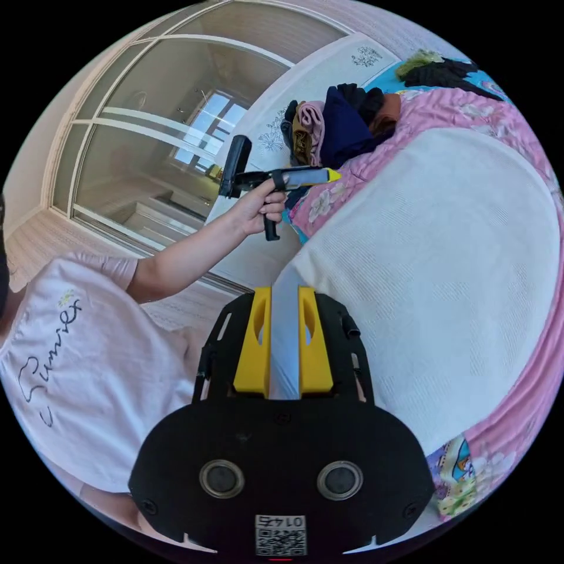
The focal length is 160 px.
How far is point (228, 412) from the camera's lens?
44 millimetres

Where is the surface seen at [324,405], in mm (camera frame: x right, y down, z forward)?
(14, 40, 47)

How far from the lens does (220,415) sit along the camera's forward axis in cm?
4.3

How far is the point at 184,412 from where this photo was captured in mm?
42

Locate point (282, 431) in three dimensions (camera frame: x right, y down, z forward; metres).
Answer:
(0.000, 0.045, 0.040)

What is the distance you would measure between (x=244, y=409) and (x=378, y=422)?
0.05 metres

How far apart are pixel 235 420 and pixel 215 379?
0.02m

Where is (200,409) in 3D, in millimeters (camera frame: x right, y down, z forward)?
(-29, 43, 44)

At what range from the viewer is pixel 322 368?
0.07 m

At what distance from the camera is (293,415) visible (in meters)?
0.04

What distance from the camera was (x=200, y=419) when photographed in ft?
0.13

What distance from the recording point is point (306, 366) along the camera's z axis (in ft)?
0.22

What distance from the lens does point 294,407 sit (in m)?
0.05

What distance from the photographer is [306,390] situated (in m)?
0.06
